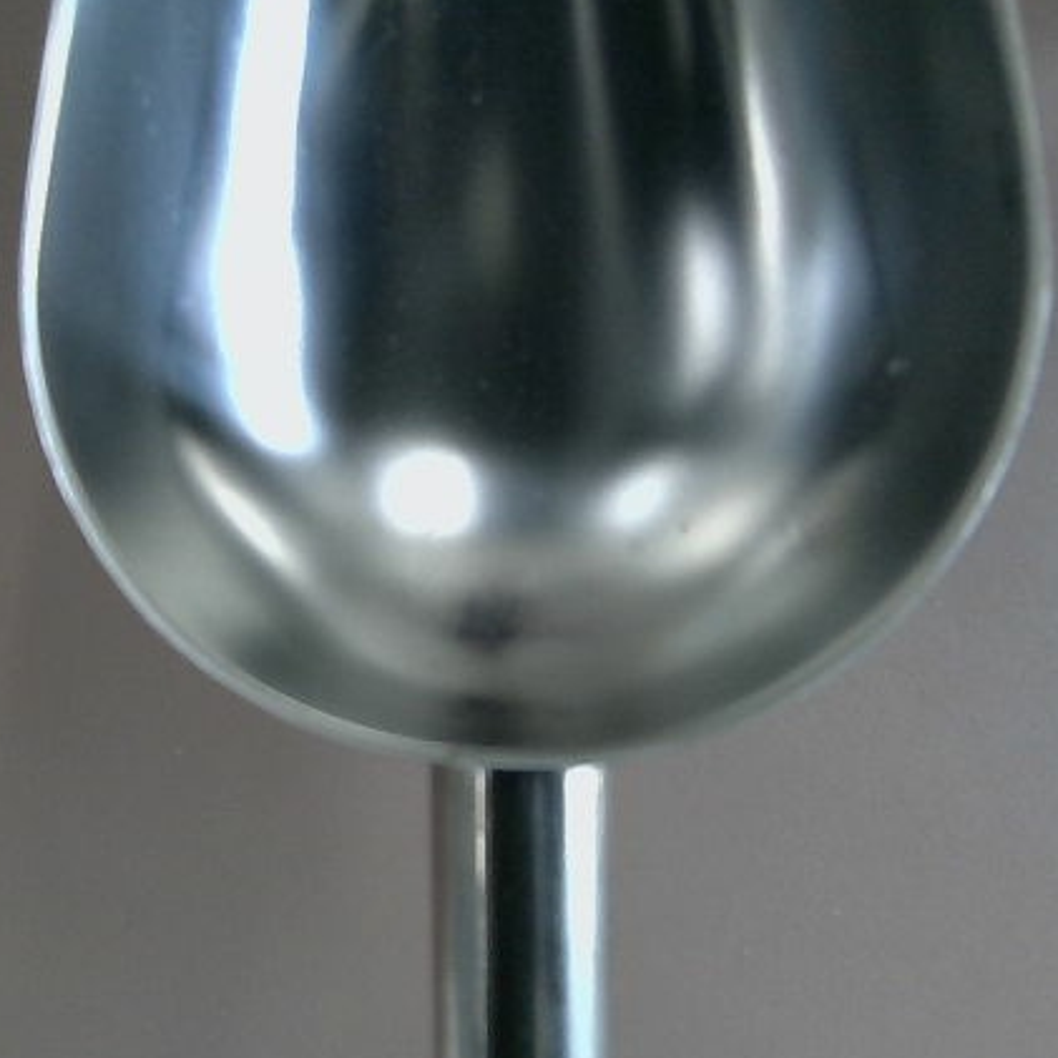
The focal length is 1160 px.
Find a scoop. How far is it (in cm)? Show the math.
Pixel: (534, 360)
Edge pixels: (111, 572), (936, 572)
Size in pixels = 936 - 111 = 825 px
Real size ≈ 9.3 cm
Depth = focal length · real size / size in pixels = 1160 · 9.3 / 825 = 13.1 cm
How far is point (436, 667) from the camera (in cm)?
12.7
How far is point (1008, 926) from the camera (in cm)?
35.5
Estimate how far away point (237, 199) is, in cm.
13.6
